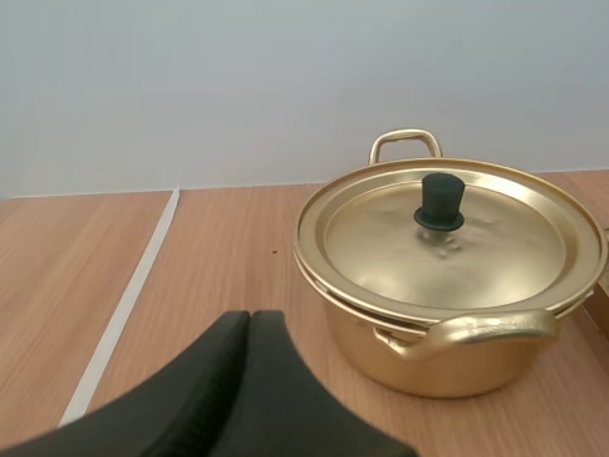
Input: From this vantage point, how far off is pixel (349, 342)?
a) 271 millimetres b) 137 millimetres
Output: a)
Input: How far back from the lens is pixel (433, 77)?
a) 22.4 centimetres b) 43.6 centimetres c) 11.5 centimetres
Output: b)
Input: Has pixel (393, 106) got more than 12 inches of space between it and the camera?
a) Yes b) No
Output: a)
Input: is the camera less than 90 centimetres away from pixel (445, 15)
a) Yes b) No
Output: a)
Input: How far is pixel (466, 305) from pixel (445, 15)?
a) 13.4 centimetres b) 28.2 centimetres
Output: b)
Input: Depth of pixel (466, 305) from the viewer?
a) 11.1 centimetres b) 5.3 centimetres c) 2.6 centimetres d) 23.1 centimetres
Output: d)
